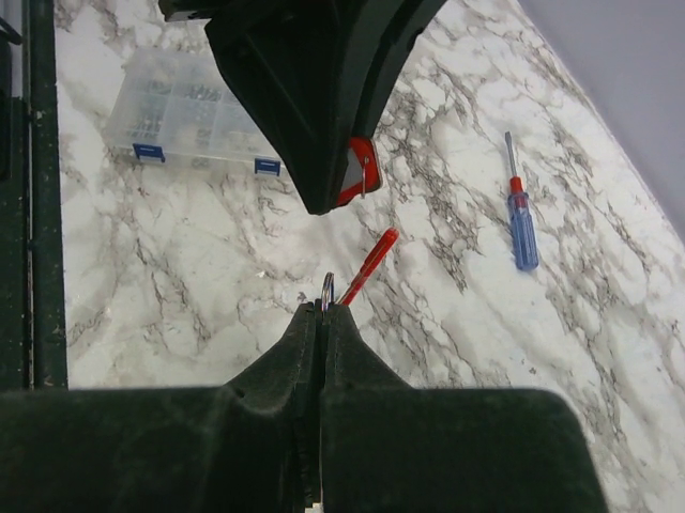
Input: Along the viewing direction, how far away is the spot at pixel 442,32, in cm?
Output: 63.7 cm
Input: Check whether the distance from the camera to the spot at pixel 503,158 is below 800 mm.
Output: yes
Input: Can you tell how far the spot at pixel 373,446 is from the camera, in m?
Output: 0.030 m
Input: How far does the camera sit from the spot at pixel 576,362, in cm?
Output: 43.6 cm
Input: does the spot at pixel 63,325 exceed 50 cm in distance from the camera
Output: no
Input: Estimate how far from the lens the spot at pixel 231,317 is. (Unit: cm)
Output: 39.3 cm
